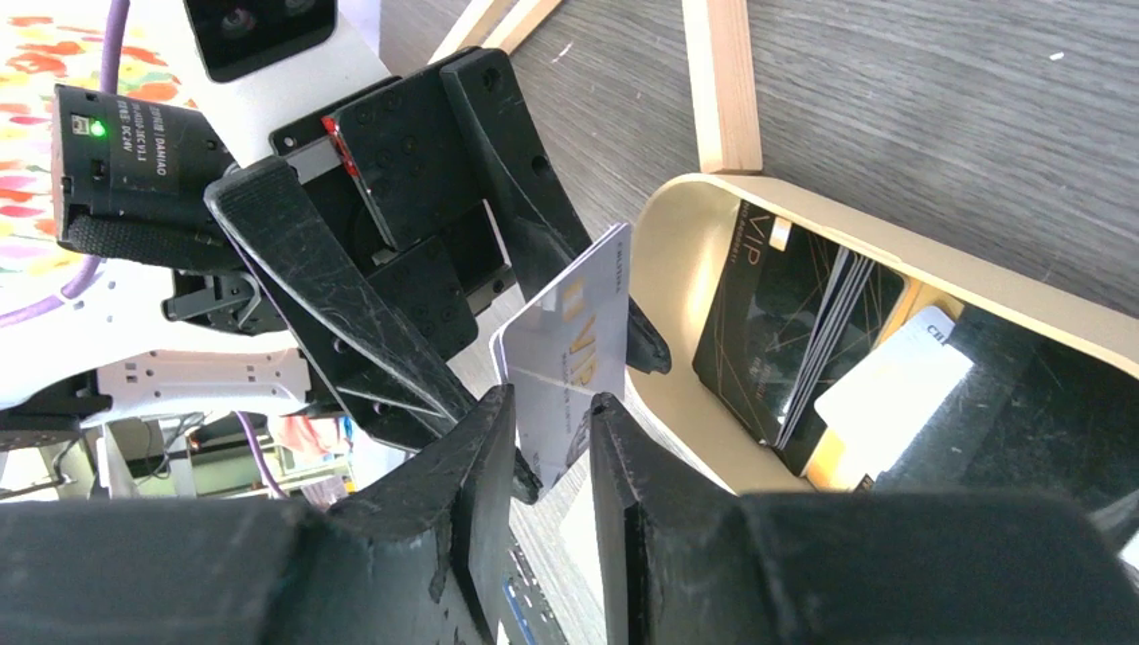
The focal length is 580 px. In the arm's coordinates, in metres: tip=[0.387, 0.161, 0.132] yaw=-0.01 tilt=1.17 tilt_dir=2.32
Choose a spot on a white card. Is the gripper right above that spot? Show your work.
White card: at (884, 399)
Spot straight below the gripper: (804, 358)
Gap right in the picture ≈ 0.030 m
Gap up in the picture ≈ -0.008 m
Picture right, in the arm's axes = (cos(yaw), sin(yaw)) = (cos(-0.01), sin(-0.01)) = (1.000, -0.010)
Picture up, in the arm's axes = (-sin(yaw), cos(yaw)) = (0.010, 1.000)
Move = gap right × picture right + gap up × picture up = 0.030 × (1.000, -0.010) + (-0.008) × (0.010, 1.000) = (0.030, -0.008) m
New position = tip + move = (0.387, 0.161) + (0.030, -0.008) = (0.417, 0.153) m
Distance to move = √(0.030² + (-0.008)²) = 0.031 m
Lined up (within 0.02 m)? 0.031 ≥ 0.02, so no
